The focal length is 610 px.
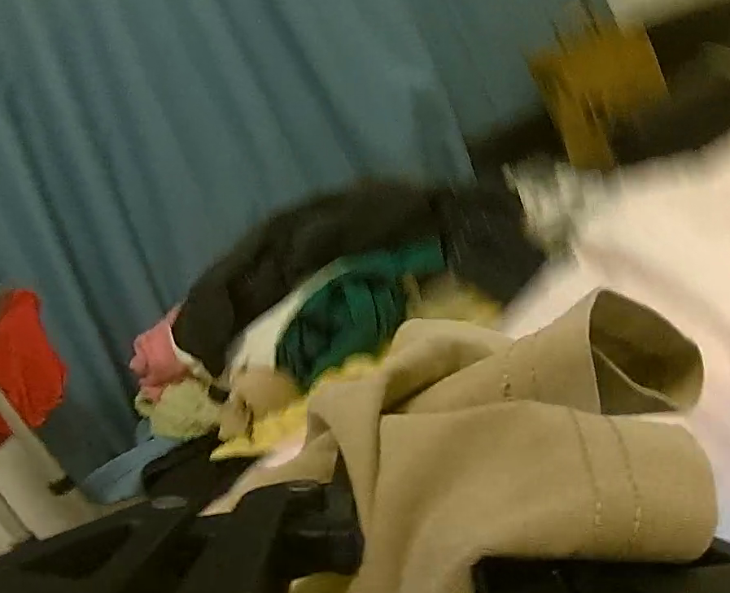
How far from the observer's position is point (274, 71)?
4.100ft

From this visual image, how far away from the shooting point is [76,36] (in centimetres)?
113.2

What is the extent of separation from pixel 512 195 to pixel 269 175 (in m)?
0.56

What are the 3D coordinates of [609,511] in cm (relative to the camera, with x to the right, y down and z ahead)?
(2.8, 2.4, 6.2)

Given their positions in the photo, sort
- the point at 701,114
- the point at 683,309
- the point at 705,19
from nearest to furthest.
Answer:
1. the point at 683,309
2. the point at 701,114
3. the point at 705,19

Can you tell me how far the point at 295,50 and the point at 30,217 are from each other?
2.196ft

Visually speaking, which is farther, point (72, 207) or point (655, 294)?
point (72, 207)

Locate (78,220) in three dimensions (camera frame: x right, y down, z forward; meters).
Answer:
(-0.609, -0.164, 1.181)

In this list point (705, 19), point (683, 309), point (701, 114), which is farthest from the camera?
point (705, 19)

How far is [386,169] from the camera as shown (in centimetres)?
128.1

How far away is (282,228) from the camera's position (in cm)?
91.7

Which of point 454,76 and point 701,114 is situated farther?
point 454,76

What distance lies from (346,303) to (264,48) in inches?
27.37

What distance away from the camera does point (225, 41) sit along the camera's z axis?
1.20 meters

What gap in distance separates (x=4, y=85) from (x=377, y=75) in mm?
826

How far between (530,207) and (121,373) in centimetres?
88.9

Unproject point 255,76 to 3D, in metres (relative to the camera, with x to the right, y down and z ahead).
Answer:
(-0.236, -0.479, 1.240)

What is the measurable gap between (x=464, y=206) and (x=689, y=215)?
0.65 metres

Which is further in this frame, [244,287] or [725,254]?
[244,287]

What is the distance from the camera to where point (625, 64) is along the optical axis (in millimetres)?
1154

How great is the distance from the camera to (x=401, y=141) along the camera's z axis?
127.3 cm

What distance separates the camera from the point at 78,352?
3.802 ft

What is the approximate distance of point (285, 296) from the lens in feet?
2.92
